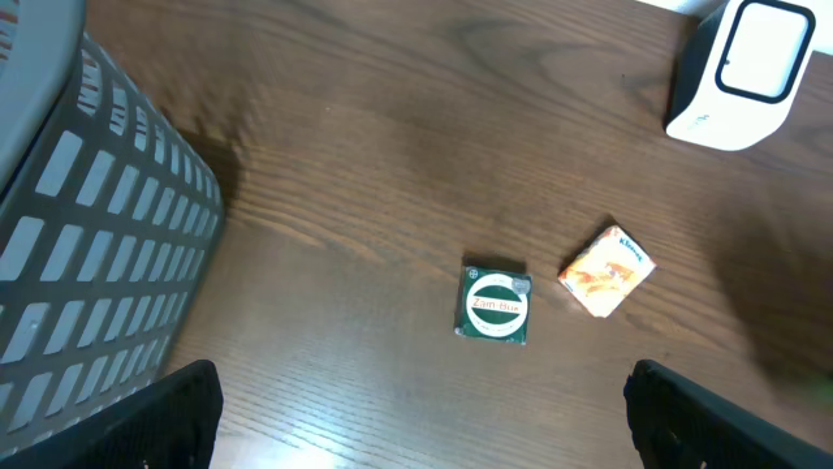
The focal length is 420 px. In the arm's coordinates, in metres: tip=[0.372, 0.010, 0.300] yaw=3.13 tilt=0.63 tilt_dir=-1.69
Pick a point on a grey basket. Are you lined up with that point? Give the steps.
Grey basket: at (111, 203)
Where the gripper would land if lowered vertically: (388, 325)
Gap right in the image: about -0.143 m
Gap up in the image: about 0.064 m
Image right, in the arm's axes = (cos(yaw), sin(yaw)) = (cos(3.13), sin(3.13)) = (-1.000, 0.012)
Image up, in the arm's axes = (-sin(yaw), cos(yaw)) = (-0.012, -1.000)
Move = gap right * image right + gap up * image up = -0.143 * (-1.000, 0.012) + 0.064 * (-0.012, -1.000) = (0.142, -0.066) m
New position = tip + move = (0.372, 0.010) + (0.142, -0.066) = (0.514, -0.056) m
Distance to move = sqrt(0.142^2 + (-0.066)^2) = 0.157 m
Lined up (within 0.02 m)? 0.157 >= 0.02, so no
